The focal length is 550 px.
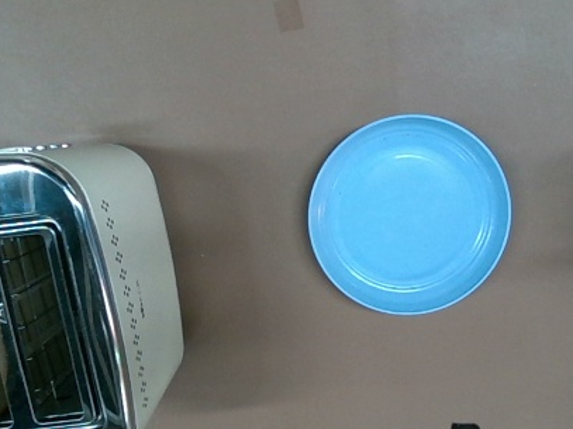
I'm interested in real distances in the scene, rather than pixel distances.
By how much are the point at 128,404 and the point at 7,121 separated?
31.3 cm

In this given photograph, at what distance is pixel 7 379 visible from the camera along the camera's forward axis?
40.0cm

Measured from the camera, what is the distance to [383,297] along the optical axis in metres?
0.551

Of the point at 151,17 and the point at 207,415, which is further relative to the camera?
the point at 207,415

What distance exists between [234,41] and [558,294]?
0.421m

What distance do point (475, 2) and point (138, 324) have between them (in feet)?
1.382

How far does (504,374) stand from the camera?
57.3 centimetres

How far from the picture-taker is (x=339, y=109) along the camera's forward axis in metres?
0.535

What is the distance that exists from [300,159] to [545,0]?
0.281 m

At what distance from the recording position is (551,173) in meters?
0.536

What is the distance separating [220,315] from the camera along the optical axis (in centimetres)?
57.5

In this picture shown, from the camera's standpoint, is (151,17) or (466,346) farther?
(466,346)

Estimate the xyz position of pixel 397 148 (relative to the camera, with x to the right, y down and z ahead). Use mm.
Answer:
(109, -64, 529)

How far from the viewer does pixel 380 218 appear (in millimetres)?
542

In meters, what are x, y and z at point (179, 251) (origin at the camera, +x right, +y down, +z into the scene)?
(-0.108, 0.038, 0.565)

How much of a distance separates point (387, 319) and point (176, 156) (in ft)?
0.898

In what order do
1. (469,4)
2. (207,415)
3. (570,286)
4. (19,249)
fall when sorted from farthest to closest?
(207,415)
(570,286)
(469,4)
(19,249)

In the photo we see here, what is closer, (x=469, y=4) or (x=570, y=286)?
(x=469, y=4)

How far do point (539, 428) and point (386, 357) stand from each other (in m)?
0.196

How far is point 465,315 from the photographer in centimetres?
56.4

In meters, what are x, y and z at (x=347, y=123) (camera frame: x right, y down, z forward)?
(0.060, -0.090, 0.537)

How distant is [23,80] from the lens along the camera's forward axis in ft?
1.785

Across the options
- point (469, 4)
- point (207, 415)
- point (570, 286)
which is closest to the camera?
point (469, 4)
